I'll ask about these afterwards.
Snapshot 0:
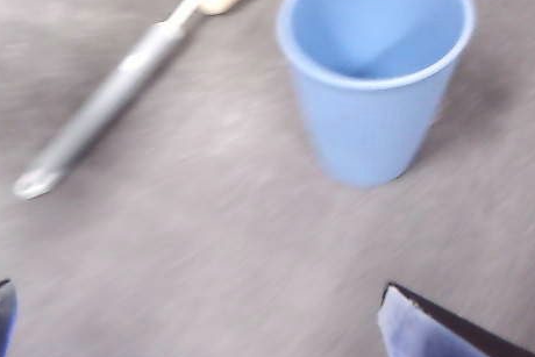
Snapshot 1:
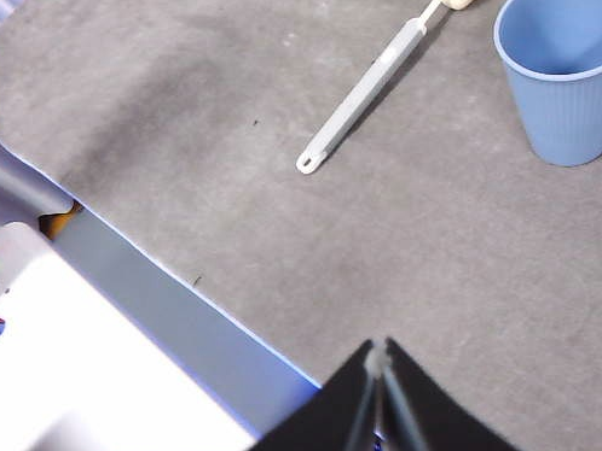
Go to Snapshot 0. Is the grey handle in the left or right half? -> left
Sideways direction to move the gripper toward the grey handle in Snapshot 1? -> right
